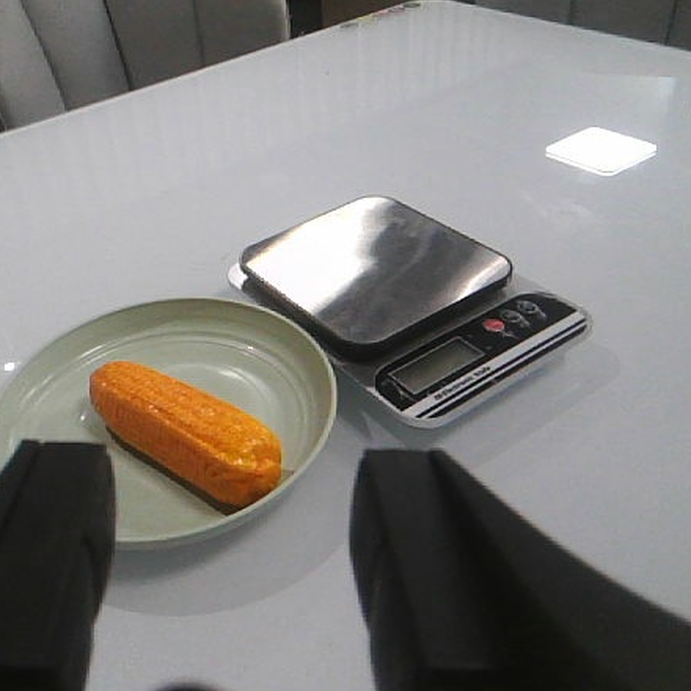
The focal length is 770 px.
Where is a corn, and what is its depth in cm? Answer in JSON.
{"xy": [211, 445], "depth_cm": 38.3}
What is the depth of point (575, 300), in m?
0.517
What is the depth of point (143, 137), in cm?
82.2
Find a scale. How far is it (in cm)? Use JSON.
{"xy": [416, 311], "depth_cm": 46.3}
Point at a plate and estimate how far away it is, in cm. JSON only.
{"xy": [236, 350], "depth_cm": 49.5}
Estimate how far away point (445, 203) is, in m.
0.639
